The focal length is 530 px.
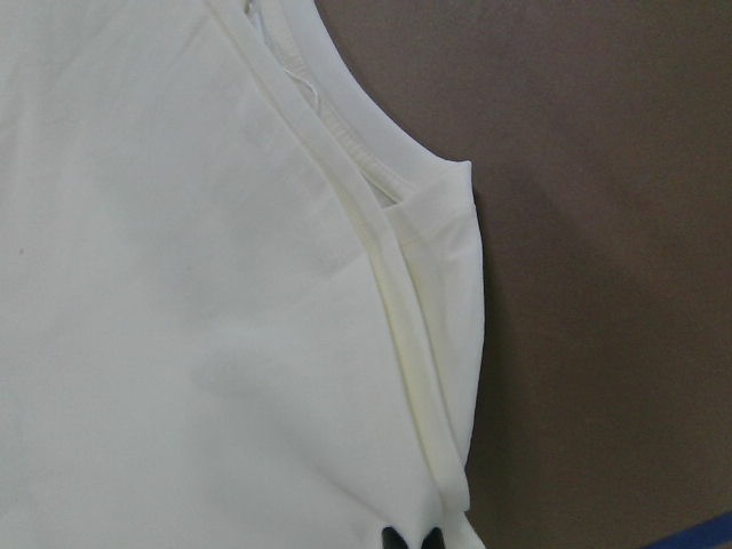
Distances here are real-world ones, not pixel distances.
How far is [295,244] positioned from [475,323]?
0.098m

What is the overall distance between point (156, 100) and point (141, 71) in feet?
0.070

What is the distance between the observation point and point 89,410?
0.306m

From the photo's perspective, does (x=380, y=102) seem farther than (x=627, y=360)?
Yes

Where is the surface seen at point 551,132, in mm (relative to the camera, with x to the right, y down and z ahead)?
(81, -62, 232)

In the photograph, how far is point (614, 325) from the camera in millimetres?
222

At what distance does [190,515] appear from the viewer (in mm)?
269

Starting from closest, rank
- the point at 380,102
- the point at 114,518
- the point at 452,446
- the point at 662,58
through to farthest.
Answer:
the point at 452,446, the point at 662,58, the point at 380,102, the point at 114,518

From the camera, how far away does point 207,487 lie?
0.881 ft

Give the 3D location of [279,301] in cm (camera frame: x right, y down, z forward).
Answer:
(-4.4, 1.4, 26.4)

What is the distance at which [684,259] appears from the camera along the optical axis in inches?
8.44

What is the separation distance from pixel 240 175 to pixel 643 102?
0.636 ft

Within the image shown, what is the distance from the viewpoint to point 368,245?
0.832 ft

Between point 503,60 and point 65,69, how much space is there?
26.4 centimetres

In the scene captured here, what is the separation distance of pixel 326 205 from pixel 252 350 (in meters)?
0.081

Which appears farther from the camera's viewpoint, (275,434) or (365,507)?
(275,434)

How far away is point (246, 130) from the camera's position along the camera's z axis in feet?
0.924

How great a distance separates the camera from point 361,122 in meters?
0.261

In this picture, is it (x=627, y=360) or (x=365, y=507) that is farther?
(x=627, y=360)

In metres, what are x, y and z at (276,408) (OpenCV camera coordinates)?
(-0.042, 0.063, 0.243)

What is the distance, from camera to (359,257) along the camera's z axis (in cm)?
25.1

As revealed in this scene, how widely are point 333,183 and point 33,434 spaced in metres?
0.239

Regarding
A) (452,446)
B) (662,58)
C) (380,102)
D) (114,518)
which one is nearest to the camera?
(452,446)
